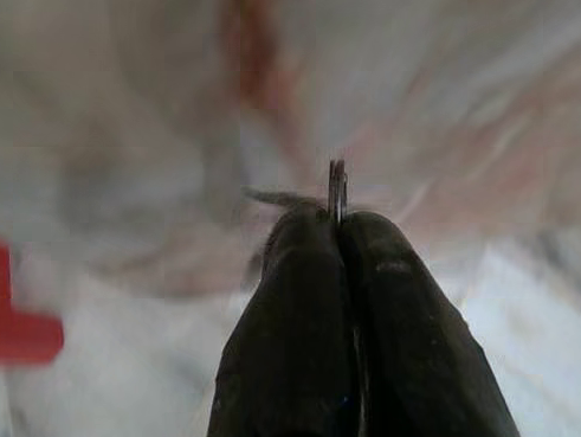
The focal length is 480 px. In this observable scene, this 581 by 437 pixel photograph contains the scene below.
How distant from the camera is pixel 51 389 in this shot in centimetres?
69.1

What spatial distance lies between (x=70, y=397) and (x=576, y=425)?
0.69 m

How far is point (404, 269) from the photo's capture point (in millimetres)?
71

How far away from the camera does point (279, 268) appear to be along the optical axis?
0.227 feet

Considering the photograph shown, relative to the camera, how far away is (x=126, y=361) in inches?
27.10

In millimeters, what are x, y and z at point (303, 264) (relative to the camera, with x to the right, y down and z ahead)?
(2, 7, 68)

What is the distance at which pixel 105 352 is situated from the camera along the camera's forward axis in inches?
27.33

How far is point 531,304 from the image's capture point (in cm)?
66.5

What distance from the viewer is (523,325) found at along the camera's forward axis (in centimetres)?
66.0

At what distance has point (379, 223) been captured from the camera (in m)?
0.09

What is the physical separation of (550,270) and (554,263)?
0.01 m

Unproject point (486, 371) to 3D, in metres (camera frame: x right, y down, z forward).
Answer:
(0.026, 0.020, 0.063)

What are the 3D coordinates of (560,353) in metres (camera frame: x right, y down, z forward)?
(0.374, 0.187, 0.649)

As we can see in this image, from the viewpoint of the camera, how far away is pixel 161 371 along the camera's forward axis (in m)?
0.68
